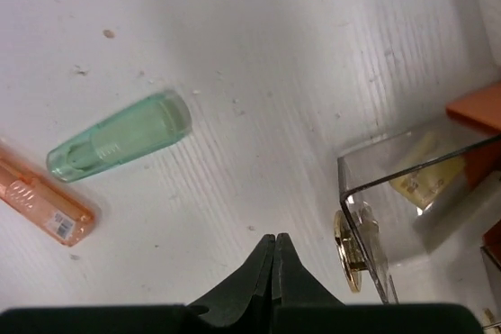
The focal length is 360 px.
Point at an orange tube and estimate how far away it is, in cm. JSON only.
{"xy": [40, 204], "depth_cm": 20.8}
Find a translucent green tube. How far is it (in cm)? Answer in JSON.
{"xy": [119, 147], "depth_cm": 19.1}
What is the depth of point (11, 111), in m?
0.202
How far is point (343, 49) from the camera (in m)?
0.175
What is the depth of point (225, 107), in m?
0.191
